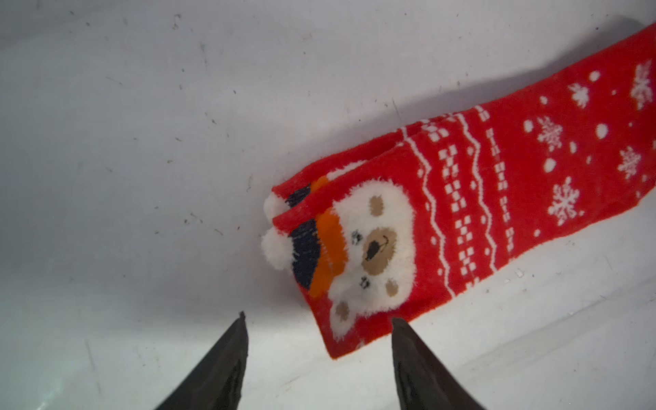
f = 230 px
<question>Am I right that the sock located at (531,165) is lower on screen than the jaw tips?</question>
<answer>No</answer>
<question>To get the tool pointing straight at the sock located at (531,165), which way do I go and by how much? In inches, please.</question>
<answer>Right 4.0 in / up 2.0 in</answer>
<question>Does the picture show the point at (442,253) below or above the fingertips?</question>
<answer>Above</answer>
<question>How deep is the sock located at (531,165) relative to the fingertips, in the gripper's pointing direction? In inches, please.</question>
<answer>1.8 in</answer>
